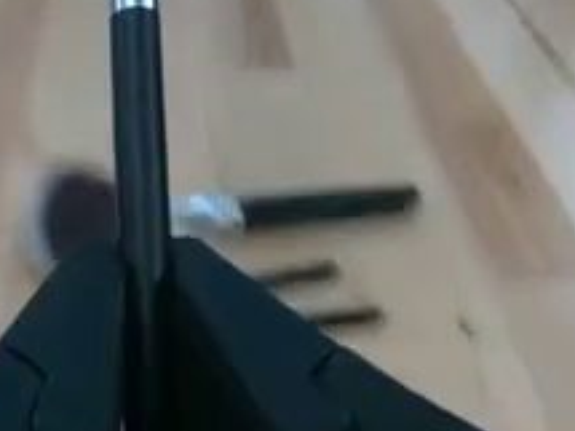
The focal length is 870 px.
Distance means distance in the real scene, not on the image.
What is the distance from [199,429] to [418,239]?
278 millimetres

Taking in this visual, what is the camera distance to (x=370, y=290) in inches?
13.15

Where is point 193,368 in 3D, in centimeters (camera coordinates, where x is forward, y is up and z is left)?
(8.6, -1.5, 0.9)

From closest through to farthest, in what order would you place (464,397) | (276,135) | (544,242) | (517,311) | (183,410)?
(183,410)
(464,397)
(517,311)
(544,242)
(276,135)

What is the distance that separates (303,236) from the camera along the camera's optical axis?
13.90 inches

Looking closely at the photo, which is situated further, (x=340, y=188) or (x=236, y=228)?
(x=340, y=188)

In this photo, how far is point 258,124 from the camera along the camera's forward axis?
41.3 cm

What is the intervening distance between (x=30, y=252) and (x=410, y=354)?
0.465 feet

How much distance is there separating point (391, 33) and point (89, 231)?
0.23 m

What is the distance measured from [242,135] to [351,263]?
9.4 centimetres

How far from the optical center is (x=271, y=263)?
0.34 m

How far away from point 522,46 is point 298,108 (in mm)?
137

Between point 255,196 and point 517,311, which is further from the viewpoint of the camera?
point 255,196

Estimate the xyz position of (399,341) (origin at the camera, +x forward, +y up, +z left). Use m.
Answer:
(0.315, -0.042, -0.035)

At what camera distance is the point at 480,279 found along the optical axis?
13.54 inches

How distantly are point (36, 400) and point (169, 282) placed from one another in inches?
1.23

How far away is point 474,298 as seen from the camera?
33.6 centimetres

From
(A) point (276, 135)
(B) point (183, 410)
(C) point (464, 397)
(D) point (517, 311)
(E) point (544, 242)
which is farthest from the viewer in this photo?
(A) point (276, 135)

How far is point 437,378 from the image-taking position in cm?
30.5

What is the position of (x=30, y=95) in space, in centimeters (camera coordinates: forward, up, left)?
(42.1, 6.0, 12.8)

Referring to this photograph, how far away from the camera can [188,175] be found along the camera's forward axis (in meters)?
0.38

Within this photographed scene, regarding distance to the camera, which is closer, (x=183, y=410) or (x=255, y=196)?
(x=183, y=410)

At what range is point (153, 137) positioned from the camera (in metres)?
0.10
